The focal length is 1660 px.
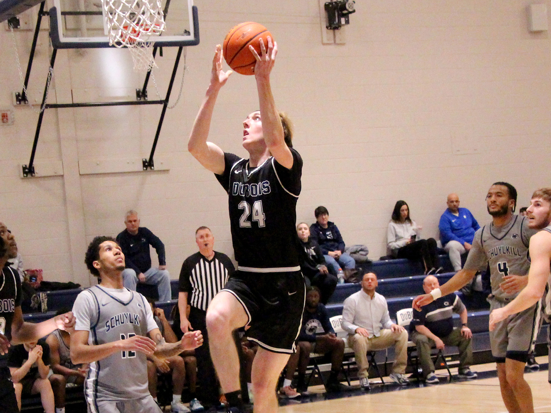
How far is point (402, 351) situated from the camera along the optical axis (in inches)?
776

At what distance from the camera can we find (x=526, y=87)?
27852 millimetres

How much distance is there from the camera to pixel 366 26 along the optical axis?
2609 cm

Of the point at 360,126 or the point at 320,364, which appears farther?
the point at 360,126

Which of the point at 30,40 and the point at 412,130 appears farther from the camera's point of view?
the point at 412,130

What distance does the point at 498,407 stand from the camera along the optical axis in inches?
609

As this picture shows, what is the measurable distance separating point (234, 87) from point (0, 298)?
16221 millimetres

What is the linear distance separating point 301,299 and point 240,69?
1.18 m

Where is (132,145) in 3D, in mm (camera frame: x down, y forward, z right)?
(-850, 23253, -2005)

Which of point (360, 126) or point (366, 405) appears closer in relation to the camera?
point (366, 405)

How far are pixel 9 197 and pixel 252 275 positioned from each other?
1439 centimetres

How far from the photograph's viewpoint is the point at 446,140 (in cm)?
2688

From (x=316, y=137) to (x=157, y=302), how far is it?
498 cm

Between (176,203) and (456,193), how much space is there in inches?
204

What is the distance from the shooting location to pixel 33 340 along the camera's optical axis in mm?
8891

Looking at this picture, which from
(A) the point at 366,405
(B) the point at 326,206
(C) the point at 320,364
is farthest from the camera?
(B) the point at 326,206

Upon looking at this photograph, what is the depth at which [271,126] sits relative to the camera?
7.58m

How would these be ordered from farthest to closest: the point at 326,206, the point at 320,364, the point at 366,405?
the point at 326,206
the point at 320,364
the point at 366,405

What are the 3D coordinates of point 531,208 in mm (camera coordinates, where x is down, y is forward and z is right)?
(11, 9597, 1482)

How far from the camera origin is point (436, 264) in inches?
955

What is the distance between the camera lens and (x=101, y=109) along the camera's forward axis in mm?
22939

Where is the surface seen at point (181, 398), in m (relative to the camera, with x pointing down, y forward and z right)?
(2.13, 18.44, -1.04)

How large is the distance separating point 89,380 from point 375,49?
17.8 m
